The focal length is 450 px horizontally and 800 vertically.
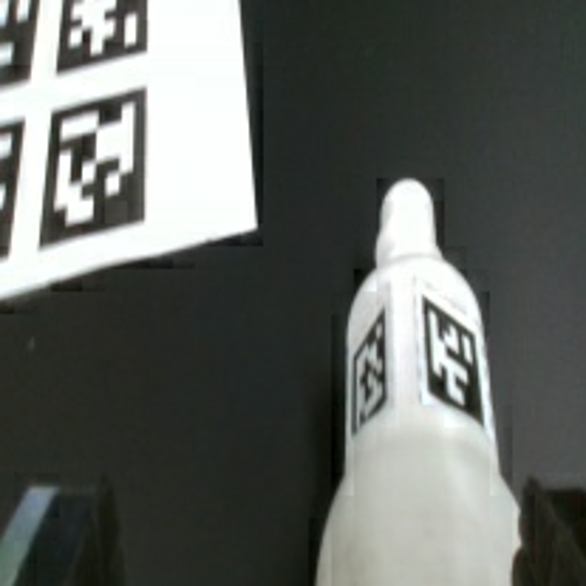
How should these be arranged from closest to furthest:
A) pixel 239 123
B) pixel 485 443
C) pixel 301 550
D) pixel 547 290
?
pixel 485 443, pixel 301 550, pixel 547 290, pixel 239 123

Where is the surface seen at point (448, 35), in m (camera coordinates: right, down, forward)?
(0.081, -0.076, 0.234)

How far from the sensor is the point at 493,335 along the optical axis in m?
0.181

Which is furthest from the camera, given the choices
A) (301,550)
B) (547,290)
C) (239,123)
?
(239,123)

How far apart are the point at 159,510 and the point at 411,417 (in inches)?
3.85

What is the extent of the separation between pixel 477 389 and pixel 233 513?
0.289 feet

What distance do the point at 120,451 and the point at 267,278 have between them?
0.230 feet

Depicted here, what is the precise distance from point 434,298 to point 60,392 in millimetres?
145

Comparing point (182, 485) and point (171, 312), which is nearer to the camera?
point (182, 485)

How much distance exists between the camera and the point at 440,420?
0.113 meters

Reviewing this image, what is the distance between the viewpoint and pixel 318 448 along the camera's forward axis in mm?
170

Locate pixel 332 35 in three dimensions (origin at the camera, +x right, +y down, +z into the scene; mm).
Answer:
(21, -77, 237)

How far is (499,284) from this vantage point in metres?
0.189

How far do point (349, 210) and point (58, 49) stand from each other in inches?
6.39

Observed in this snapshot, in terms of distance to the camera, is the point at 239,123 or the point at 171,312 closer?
the point at 171,312

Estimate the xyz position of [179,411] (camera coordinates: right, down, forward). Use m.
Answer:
(-0.045, 0.026, 0.176)

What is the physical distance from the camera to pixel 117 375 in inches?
7.15

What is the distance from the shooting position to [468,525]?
101 mm

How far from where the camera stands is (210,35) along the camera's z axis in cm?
23.8

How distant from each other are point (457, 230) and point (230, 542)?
0.396 ft

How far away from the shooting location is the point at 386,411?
118 millimetres

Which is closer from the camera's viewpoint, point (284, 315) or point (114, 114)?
point (284, 315)

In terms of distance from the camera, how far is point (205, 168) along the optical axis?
0.212 metres
